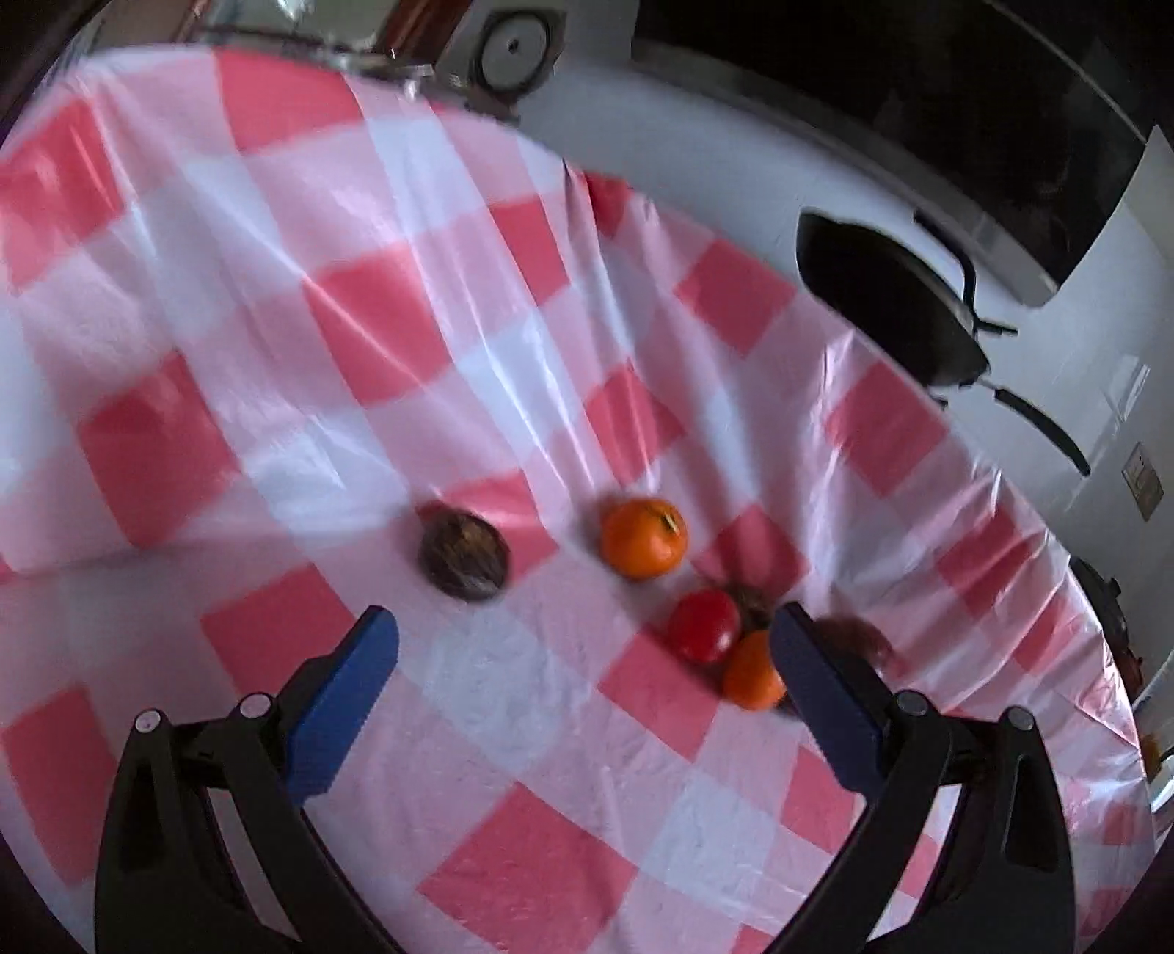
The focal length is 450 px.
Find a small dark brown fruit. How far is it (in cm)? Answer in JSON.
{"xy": [464, 557], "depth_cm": 17.3}
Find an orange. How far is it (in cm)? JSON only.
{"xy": [644, 537], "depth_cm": 22.1}
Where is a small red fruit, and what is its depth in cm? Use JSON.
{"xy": [704, 624], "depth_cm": 20.2}
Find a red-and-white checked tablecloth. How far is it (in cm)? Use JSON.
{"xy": [219, 456], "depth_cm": 12.3}
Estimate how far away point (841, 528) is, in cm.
23.1
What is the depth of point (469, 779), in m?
0.123
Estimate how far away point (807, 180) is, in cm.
61.7
